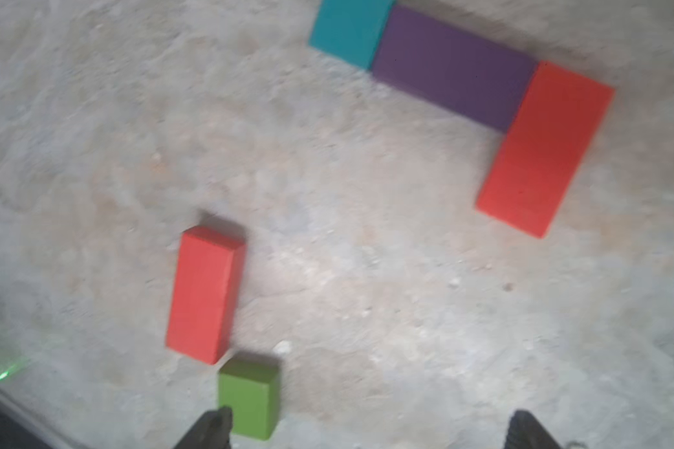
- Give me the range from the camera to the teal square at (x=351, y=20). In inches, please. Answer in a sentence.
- The teal square at (x=351, y=20) lies at roughly 7.1 in from the camera.
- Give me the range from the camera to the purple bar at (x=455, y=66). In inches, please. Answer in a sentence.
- The purple bar at (x=455, y=66) lies at roughly 6.9 in from the camera.
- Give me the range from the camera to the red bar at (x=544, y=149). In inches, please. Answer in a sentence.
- The red bar at (x=544, y=149) lies at roughly 6.7 in from the camera.
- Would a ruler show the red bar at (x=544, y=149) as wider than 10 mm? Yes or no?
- Yes
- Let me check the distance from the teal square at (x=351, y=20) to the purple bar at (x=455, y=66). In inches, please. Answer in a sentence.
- A straight line from the teal square at (x=351, y=20) to the purple bar at (x=455, y=66) would be 1.8 in long.
